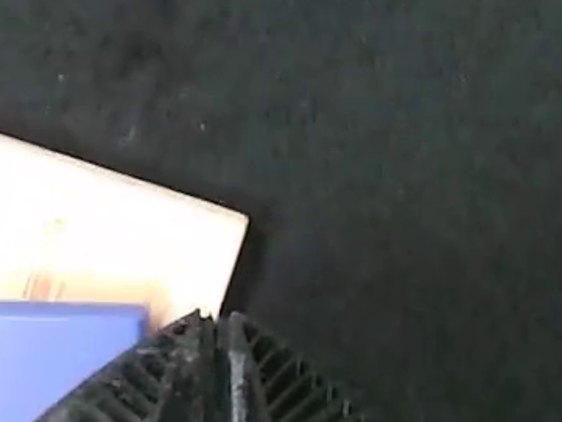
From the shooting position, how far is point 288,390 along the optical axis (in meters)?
0.108

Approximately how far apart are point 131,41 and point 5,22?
2.2 centimetres

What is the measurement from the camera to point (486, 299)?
0.441 ft

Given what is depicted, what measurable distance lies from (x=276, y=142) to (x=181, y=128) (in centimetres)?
1.7

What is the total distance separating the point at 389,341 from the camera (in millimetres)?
135

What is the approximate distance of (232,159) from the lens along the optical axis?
0.421 feet

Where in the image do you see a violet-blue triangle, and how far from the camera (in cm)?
(3, 354), 12.7 cm

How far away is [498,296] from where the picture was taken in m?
0.134

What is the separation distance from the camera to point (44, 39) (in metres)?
0.124

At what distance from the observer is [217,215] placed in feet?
0.424

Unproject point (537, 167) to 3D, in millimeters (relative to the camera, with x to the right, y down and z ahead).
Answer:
(47, -8, 131)

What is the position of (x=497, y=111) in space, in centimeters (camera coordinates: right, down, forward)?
(3.9, -1.8, 12.9)

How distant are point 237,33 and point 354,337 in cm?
6.0

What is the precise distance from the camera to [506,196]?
13.1 cm
